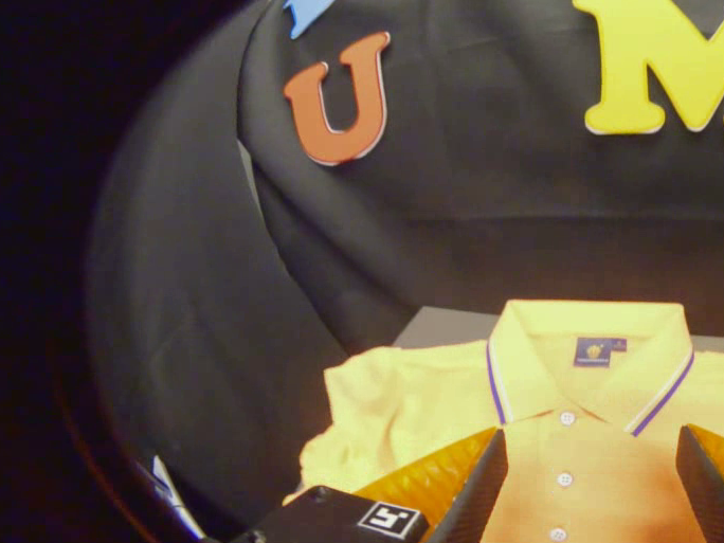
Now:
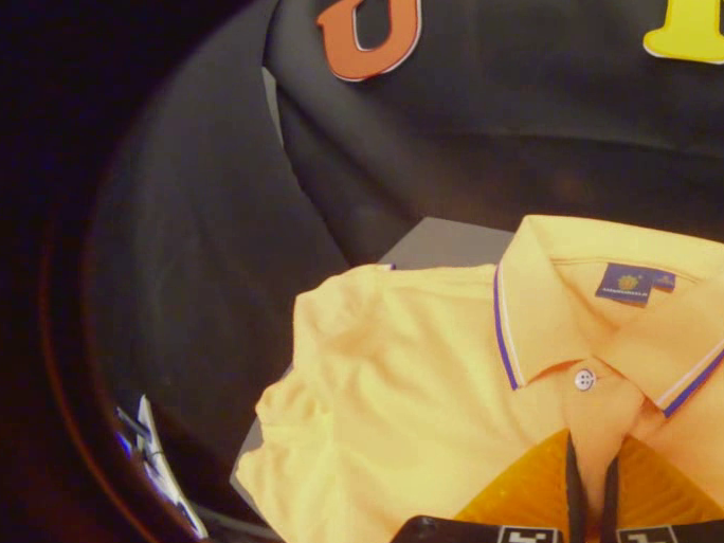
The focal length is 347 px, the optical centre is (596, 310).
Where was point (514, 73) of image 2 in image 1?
[476, 160]
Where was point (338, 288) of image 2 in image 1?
[361, 365]
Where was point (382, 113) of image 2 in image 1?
[358, 198]
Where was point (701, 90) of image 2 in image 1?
[640, 158]
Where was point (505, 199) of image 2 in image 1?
[480, 278]
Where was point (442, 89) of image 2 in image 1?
[413, 177]
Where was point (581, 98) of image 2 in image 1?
[537, 180]
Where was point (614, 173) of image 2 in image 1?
[574, 243]
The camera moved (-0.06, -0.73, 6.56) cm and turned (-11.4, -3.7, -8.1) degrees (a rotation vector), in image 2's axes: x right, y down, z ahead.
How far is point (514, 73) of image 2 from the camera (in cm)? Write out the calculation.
In image 1: (476, 160)
Lens distortion: too large to triangulate
Depth ≈ 39.4 cm
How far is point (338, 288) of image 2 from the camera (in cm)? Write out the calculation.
In image 1: (361, 365)
Lens distortion: too large to triangulate
Depth ≈ 20.8 cm
